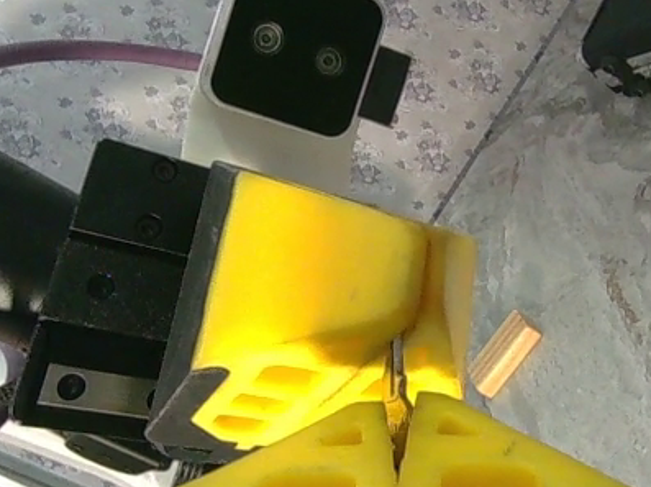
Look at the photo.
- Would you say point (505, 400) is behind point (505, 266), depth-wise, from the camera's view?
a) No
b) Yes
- a
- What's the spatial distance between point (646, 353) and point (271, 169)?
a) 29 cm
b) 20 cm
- a
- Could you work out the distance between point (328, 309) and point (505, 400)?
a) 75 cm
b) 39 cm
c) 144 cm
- b
